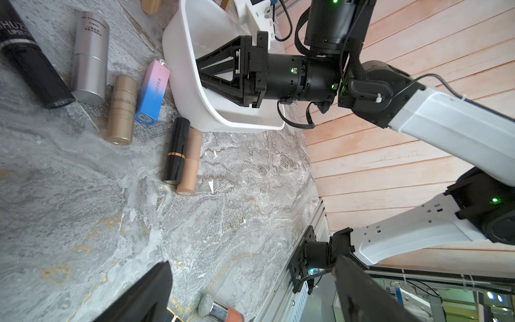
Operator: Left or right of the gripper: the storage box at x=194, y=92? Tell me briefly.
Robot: From what I can see, left.
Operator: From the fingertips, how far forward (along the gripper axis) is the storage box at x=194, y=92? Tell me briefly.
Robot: 0.152 m ahead.
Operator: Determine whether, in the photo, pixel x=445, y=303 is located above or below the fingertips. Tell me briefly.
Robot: In the photo, pixel x=445, y=303 is below the fingertips.
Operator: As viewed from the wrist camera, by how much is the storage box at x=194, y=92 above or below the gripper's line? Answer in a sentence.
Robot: Nudge it 0.064 m up.
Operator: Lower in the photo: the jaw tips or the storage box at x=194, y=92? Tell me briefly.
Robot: In the photo, the jaw tips appear lower than the storage box at x=194, y=92.
